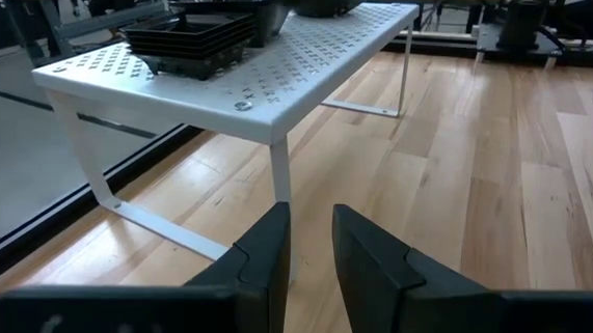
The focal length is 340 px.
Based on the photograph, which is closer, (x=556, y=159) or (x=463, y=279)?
(x=463, y=279)

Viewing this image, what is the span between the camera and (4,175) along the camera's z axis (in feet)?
5.82

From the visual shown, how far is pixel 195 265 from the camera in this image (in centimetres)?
28.4

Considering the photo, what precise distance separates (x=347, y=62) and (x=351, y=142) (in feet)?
0.62

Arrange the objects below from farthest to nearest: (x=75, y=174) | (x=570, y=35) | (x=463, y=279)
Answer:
1. (x=75, y=174)
2. (x=570, y=35)
3. (x=463, y=279)

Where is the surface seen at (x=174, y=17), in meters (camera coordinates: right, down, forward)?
(-0.098, -0.120, 0.265)

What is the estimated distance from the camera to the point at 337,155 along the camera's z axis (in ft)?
1.34

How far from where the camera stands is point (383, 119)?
472 millimetres

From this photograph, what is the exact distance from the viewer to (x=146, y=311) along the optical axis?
0.03 m

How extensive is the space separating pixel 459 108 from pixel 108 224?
0.47m

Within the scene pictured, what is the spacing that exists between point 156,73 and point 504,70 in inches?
23.91

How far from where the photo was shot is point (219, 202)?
0.34 m

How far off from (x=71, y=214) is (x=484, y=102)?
1.817 feet

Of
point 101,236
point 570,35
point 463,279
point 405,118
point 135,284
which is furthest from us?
point 570,35

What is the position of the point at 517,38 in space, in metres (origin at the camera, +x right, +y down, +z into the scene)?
(0.401, -0.232, 0.614)

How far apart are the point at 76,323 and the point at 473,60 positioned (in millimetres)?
754

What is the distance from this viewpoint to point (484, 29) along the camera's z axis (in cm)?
69.8

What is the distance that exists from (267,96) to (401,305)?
6.19 inches

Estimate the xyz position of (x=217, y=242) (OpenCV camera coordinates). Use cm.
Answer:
(-7.2, 6.9, 30.5)

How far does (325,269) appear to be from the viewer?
0.28 metres

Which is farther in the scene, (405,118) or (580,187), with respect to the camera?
(405,118)

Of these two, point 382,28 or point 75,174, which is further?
point 75,174

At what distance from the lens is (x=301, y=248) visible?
29.6 centimetres
